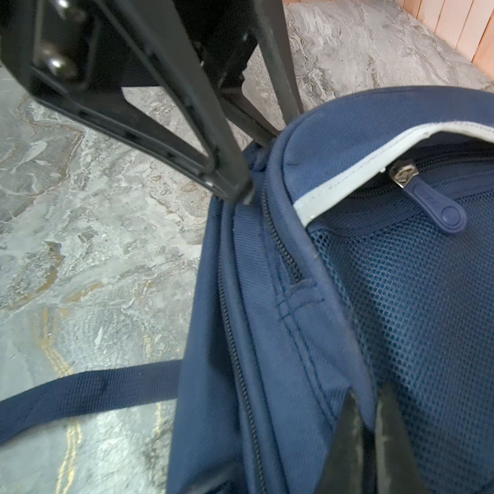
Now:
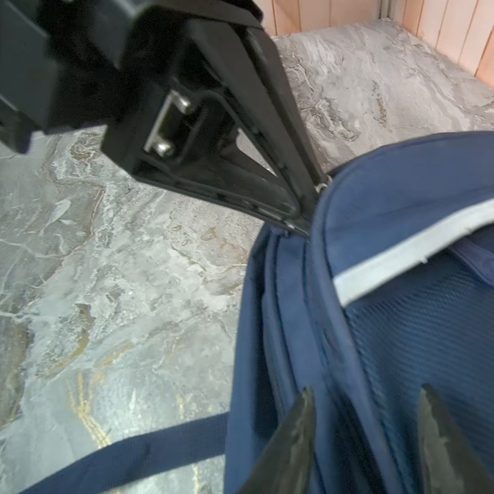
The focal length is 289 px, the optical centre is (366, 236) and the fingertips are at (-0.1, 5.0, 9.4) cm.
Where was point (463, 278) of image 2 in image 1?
[422, 223]
